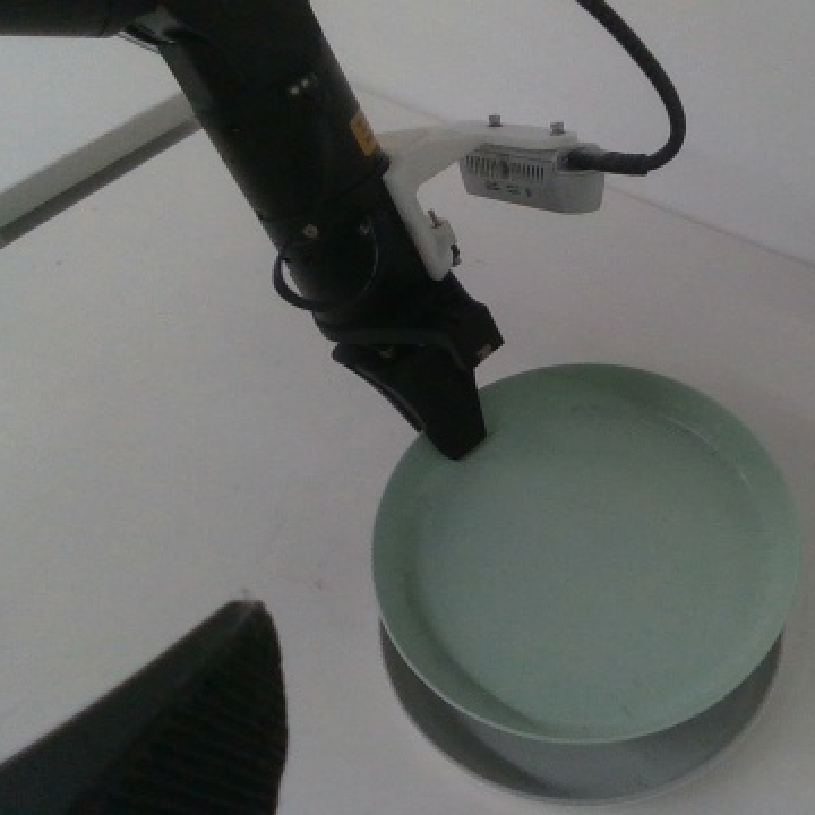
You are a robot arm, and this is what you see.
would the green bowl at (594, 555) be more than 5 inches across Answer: Yes.
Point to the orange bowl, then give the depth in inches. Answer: Not in this picture.
